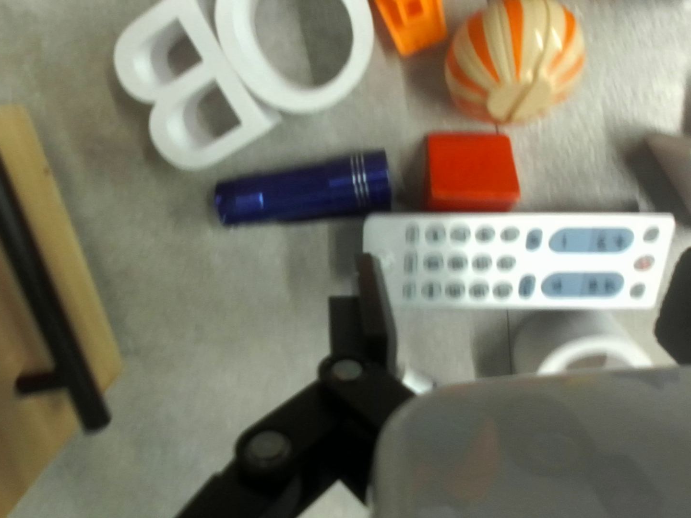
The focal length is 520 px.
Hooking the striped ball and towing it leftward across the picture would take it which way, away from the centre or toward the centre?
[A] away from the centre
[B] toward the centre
[B] toward the centre
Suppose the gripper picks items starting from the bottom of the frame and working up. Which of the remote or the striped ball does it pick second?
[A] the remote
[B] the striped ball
[B] the striped ball
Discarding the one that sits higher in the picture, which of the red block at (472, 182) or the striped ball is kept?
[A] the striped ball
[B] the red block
[B] the red block
